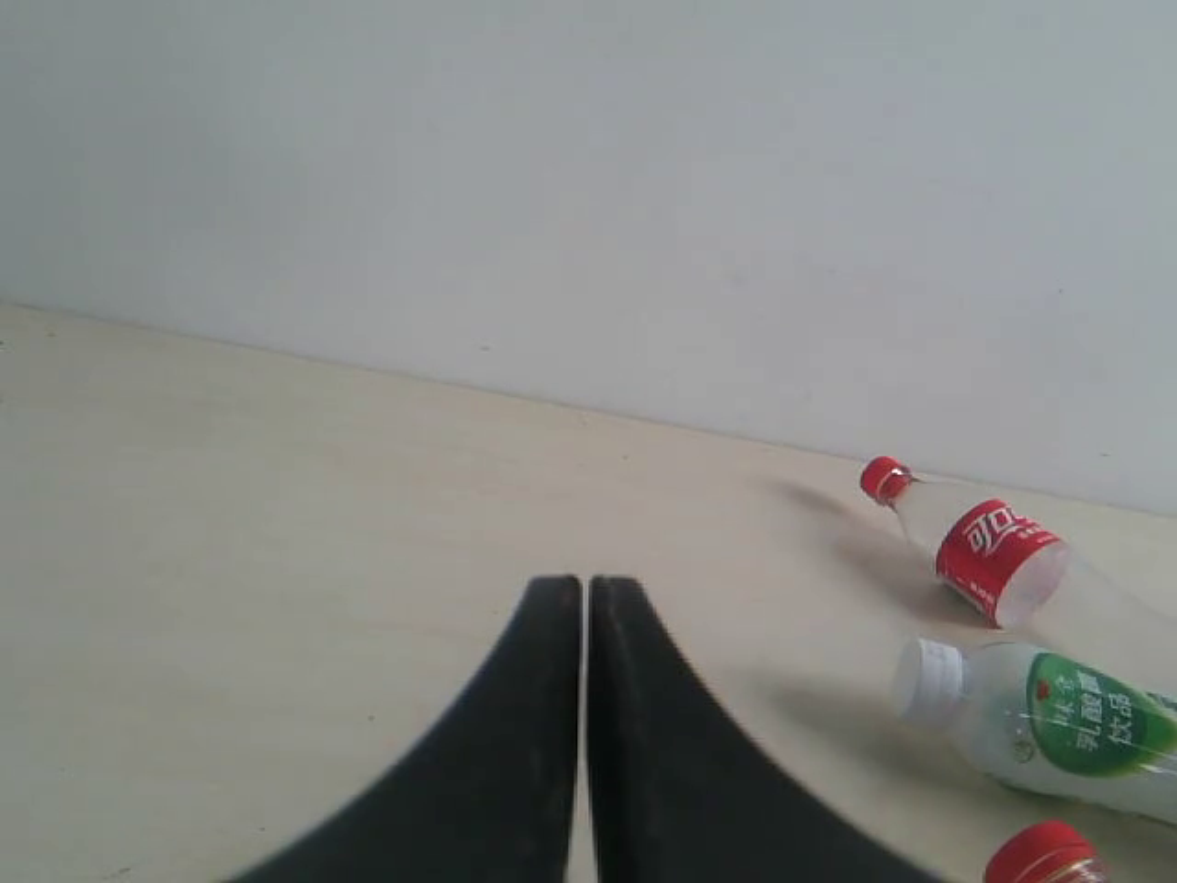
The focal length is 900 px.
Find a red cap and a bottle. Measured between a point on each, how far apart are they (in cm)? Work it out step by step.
Red cap: pixel (885, 479), depth ≈ 61.5 cm
Bottle: pixel (1032, 716), depth ≈ 38.0 cm
Difference across the image ≈ 8.0 cm
Depth difference = 61.5 − 38.0 = 23.5 cm
Total distance = √(difference across the image² + depth difference²) = √(8.0² + 23.5²) = 24.8 cm
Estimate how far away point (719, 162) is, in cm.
62.0
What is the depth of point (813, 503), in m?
0.646
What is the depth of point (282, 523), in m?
0.495
